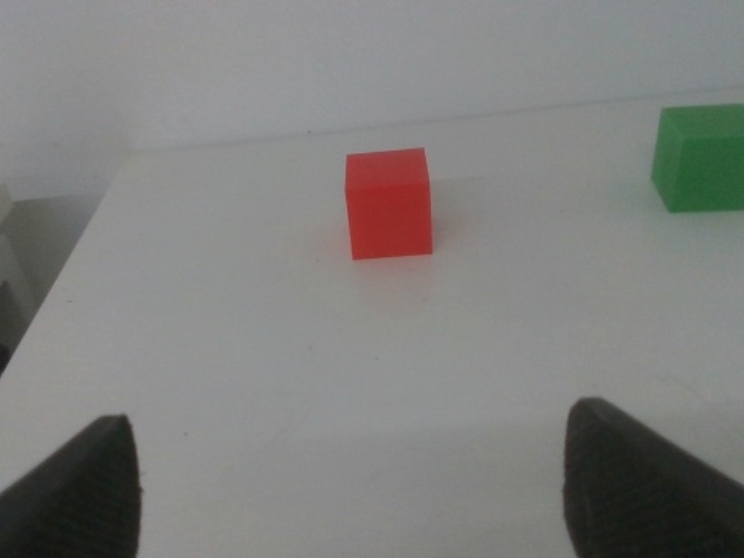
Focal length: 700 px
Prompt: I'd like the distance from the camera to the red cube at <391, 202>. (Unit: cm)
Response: 42.7 cm

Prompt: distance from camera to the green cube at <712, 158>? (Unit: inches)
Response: 17.0 in

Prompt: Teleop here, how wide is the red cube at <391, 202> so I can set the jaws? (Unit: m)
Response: 0.051 m

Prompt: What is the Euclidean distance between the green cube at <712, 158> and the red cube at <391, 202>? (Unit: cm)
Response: 19.9 cm

